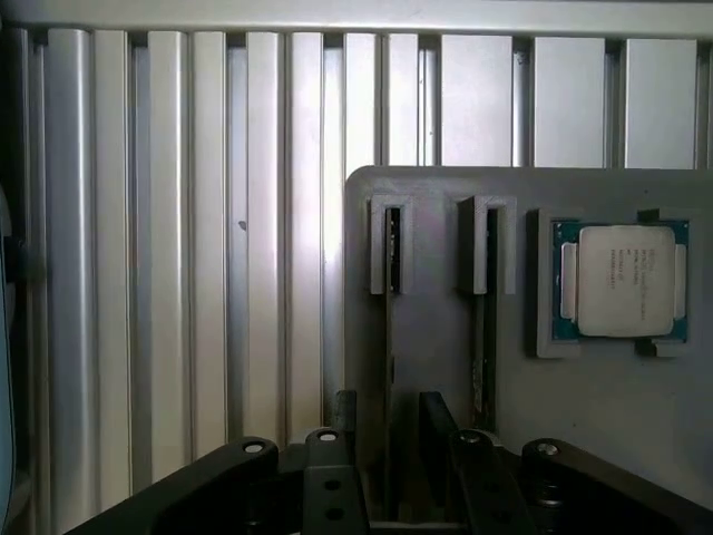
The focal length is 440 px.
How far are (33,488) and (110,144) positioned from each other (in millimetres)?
144

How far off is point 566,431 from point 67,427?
20.5 centimetres

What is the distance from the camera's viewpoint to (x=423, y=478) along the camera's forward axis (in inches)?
6.90

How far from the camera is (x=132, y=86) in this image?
0.179 meters

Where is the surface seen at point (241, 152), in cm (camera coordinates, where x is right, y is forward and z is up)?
(-4.7, 18.0, 5.0)

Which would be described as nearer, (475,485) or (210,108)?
(475,485)

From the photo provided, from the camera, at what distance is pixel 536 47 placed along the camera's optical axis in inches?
7.15

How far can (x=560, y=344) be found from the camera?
16.8cm

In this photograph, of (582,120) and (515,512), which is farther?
(582,120)

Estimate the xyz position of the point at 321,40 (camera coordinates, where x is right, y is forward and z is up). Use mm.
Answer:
(-14, 179, 95)

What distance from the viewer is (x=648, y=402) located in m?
0.180

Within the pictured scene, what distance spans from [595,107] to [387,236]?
109 mm

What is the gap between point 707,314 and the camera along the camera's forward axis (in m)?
0.180

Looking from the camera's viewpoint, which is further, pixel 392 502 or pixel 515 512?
pixel 392 502

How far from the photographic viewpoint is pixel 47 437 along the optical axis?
0.177 m

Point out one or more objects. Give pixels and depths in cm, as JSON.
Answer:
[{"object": "slatted table", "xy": [168, 280], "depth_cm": 17.9}, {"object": "gray holder", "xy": [435, 323], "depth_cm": 17.6}, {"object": "processor", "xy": [624, 280], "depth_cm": 16.5}, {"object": "ram stick", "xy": [392, 251], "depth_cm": 15.9}]

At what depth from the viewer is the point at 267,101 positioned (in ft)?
0.588

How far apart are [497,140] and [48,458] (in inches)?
8.90
